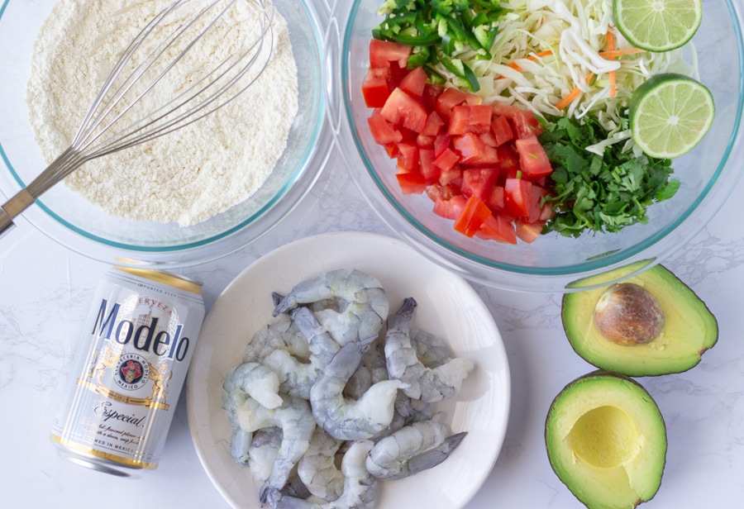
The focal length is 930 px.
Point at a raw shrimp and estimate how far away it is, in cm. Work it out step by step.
Position in the image: (350, 303)
Endpoints: (287, 294), (388, 311)
Size in the image = √((388 − 287)² + (311 − 294)²) = 102 px
Actual size ≈ 6.3 cm
Depth = focal length × actual size ÷ size in the image = 930 × 6.3 ÷ 102 = 57.4 cm
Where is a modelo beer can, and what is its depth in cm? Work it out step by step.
Position in the image: (129, 371)
Endpoints: (96, 468), (162, 272)
Size in the image = √((162 − 96)² + (468 − 272)²) = 207 px
Actual size ≈ 12.4 cm
Depth = focal length × actual size ÷ size in the image = 930 × 12.4 ÷ 207 = 55.7 cm
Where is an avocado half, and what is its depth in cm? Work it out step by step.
Position in the image: (654, 354)
Endpoints: (563, 319), (717, 330)
Size in the image = √((717 − 563)² + (330 − 319)²) = 154 px
Actual size ≈ 9.3 cm
Depth = focal length × actual size ÷ size in the image = 930 × 9.3 ÷ 154 = 56.2 cm
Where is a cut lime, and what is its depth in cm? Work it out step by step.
Position in the image: (670, 115)
Endpoints: (637, 145), (703, 84)
Size in the image = √((703 − 637)² + (145 − 84)²) = 90 px
Actual size ≈ 4.9 cm
Depth = focal length × actual size ÷ size in the image = 930 × 4.9 ÷ 90 = 50.6 cm
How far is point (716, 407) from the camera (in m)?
0.608
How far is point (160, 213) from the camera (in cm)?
57.0
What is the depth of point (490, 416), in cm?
58.7
